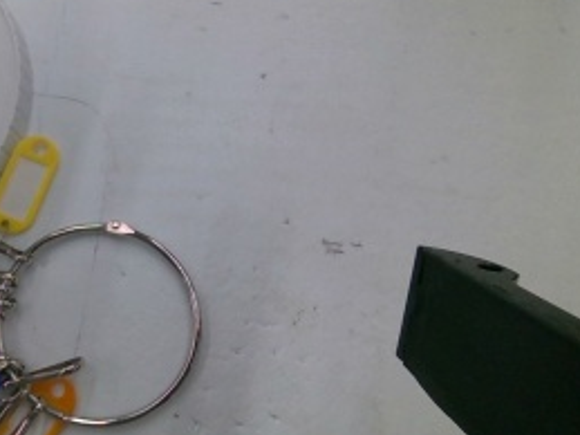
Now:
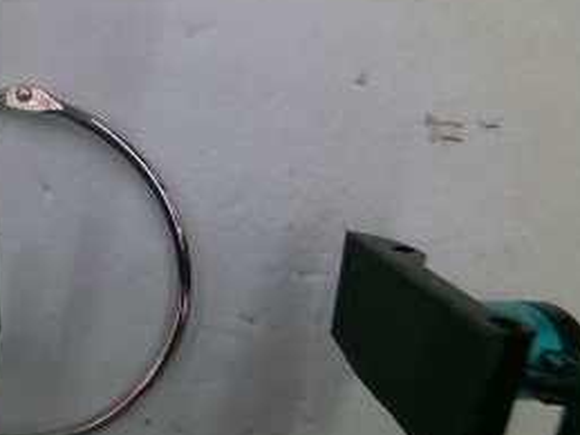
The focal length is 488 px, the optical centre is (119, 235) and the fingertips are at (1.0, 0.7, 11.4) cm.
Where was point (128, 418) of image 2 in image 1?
[164, 411]
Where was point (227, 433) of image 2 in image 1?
[225, 425]
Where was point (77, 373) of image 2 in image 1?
[135, 382]
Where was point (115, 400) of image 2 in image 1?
[156, 397]
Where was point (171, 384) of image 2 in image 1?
[190, 390]
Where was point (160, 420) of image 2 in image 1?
[183, 414]
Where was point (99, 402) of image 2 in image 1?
[147, 399]
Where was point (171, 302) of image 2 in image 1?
[190, 339]
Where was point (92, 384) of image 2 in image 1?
[144, 389]
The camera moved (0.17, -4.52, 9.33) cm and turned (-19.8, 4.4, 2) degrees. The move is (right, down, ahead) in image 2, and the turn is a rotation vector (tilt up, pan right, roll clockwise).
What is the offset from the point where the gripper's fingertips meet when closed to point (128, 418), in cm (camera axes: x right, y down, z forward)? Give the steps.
Match in image 1: (164, 411)
Lens distortion: small
Corrected for the turn = (164, 411) rotated by (19.8, -4.4, -2) degrees = (127, 234)
Disparity in y = 234 - 418 = -184 px
Pixels from centre = 234 - 235 = -1 px
Depth = (focal length * move down - pixels from centre * move ahead) / disparity = (488 * (-4.52) - (-1) * 9.33) / (-184) = (-2205.76 - (-9.33)) / (-184) = -2196.43 / (-184) = 11.9 cm
Right of the camera = (x - centre x) * depth / focal length = (128 - 119) * 11.9 / 488 = 0.2 cm
Down from the camera = (y - centre y) * depth / focal length = (418 - 235) * 11.9 / 488 = 4.5 cm
Offset = (right, down, depth) - fingertips = (0.2, 4.5, 11.9) - (1.0, 0.7, 11.4) = (-0.8, 3.8, 0.5) cm
If I closed now, would that point be between the fingertips? no
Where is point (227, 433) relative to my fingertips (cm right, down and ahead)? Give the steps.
Match in image 1: (225, 425)
Lens distortion: small
Corrected for the turn = (225, 425) rotated by (19.8, -4.4, -2) degrees = (184, 243)
Disparity in y = 243 - 433 = -190 px
Pixels from centre = 243 - 235 = 8 px
Depth = (focal length * move down - pixels from centre * move ahead) / disparity = (488 * (-4.52) - 8 * 9.33) / (-190) = (-2205.76 - 74.64) / (-190) = -2280.4 / (-190) = 12.0 cm
Right of the camera = (x - centre x) * depth / focal length = (227 - 119) * 12.0 / 488 = 2.7 cm
Down from the camera = (y - centre y) * depth / focal length = (433 - 235) * 12.0 / 488 = 4.9 cm
Offset = (right, down, depth) - fingertips = (2.7, 4.9, 12.0) - (1.0, 0.7, 11.4) = (1.7, 4.2, 0.6) cm
If I closed now, would that point be between the fingertips? no
